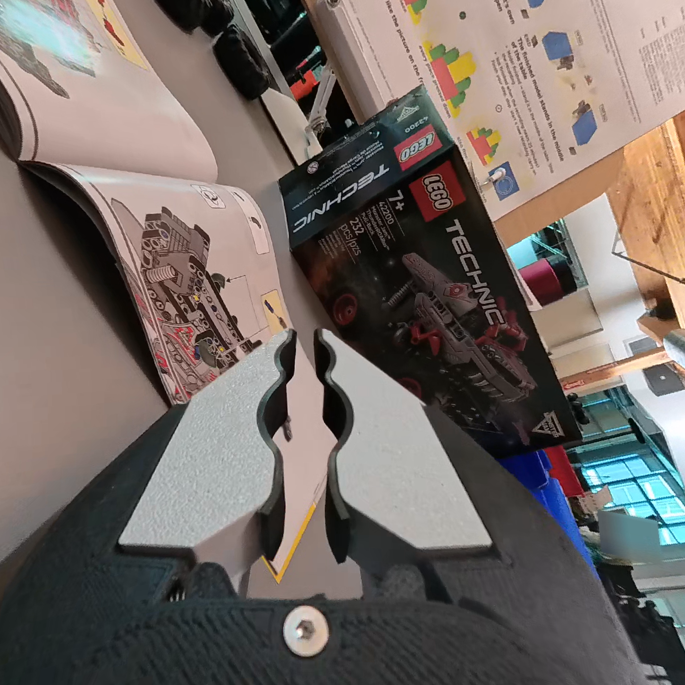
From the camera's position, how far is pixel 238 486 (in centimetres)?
7.0

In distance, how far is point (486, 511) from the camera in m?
0.07

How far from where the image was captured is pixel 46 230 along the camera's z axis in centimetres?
12.7

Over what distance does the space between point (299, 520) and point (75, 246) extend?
15.6cm

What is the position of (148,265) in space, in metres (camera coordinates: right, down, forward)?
(-0.076, -0.029, 0.142)

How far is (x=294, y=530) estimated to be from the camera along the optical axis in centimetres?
17.8

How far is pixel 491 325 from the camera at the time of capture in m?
0.32

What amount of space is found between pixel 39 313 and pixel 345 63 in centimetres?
36.1

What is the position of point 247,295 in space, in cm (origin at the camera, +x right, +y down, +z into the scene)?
(-5.5, -2.5, 21.0)

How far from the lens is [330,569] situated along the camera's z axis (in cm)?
19.0

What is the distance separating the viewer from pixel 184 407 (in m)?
0.09

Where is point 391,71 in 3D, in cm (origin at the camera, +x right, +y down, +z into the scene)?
(4.1, -24.6, 37.3)

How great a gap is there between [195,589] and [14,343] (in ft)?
0.32

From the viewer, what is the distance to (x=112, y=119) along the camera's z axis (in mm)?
167

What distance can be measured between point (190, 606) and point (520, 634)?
4.6 cm

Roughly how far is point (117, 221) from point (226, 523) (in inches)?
4.69

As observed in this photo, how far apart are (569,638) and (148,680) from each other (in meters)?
0.06

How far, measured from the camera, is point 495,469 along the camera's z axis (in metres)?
0.08
